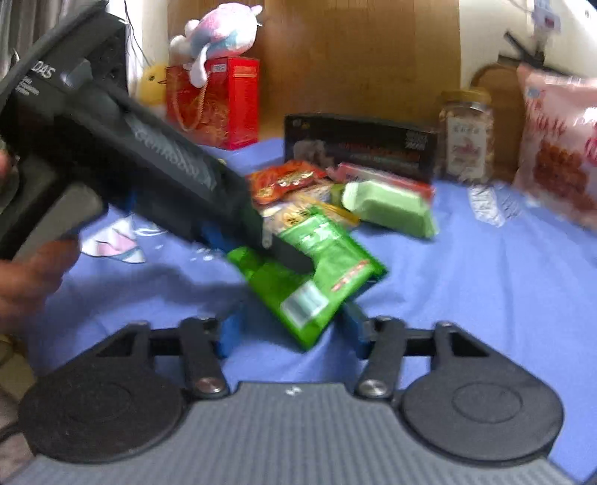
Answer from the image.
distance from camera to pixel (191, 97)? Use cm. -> approx. 52.3 cm
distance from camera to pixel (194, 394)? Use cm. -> approx. 5.4 cm
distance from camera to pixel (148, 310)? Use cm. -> approx. 17.5 cm
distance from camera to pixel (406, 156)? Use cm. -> approx. 29.8 cm
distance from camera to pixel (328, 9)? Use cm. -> approx. 40.8 cm
